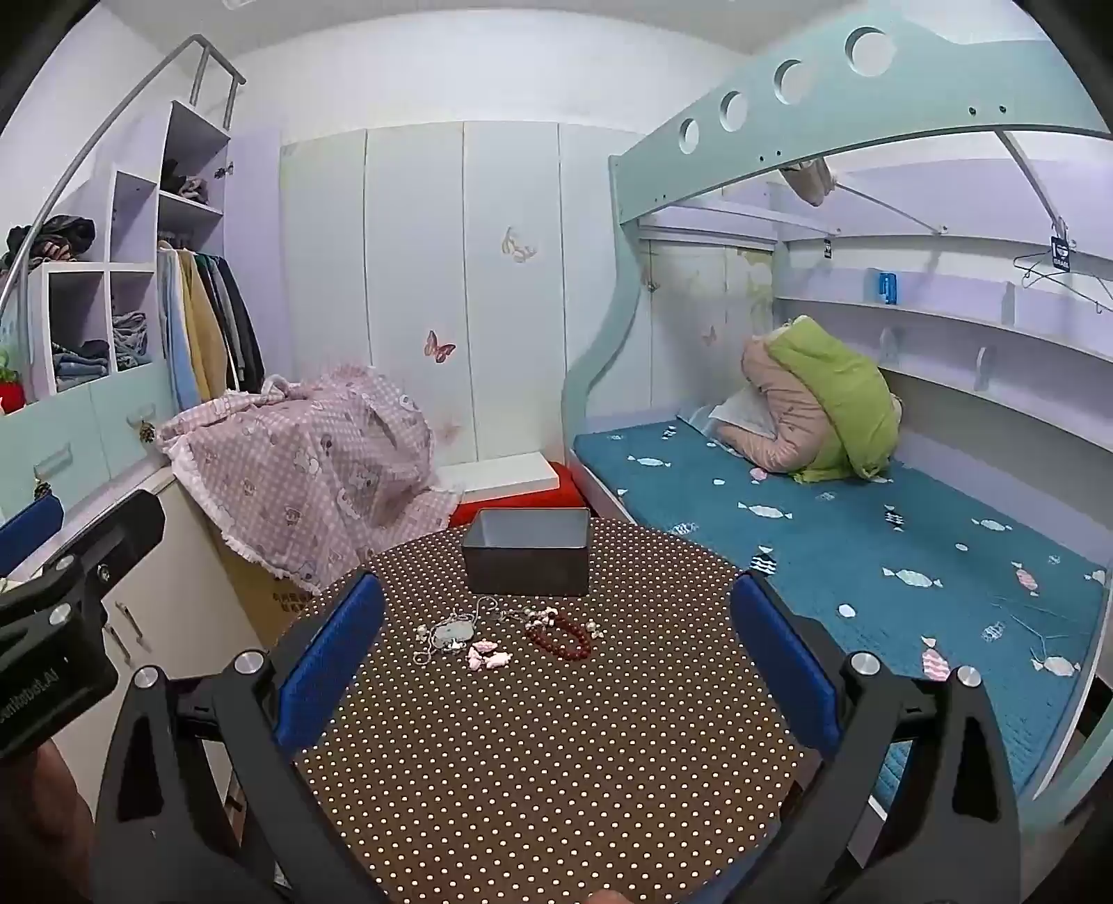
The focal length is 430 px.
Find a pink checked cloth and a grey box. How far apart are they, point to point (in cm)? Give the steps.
Pink checked cloth: at (311, 478), depth ≈ 90.4 cm
Grey box: at (515, 551), depth ≈ 46.2 cm
Gap across the image ≈ 54.0 cm
Depth gap = 90.4 − 46.2 = 44.2 cm
Total distance = √(gap across the image² + depth gap²) = √(54.0² + 44.2²) = 69.8 cm
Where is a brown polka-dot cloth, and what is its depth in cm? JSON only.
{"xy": [539, 779], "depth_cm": 25.5}
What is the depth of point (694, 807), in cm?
21.6
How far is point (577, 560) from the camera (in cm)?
45.9
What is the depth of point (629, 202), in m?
1.467
